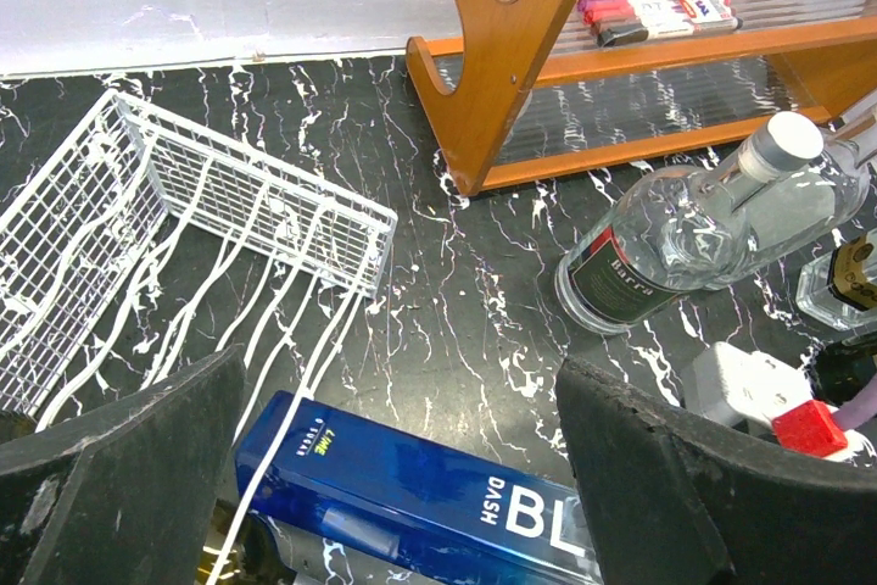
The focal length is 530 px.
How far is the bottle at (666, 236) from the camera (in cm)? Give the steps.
Physical size ~ 22.7 cm
Edges: (568, 311), (814, 126)
Size in the image = sqrt((814 - 568)**2 + (311 - 126)**2) = 308 px
Distance = focal length * physical size / size in the image = 530 * 22.7 / 308 = 39.1 cm
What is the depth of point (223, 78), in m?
0.530
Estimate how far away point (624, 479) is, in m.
0.103
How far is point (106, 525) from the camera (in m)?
0.082
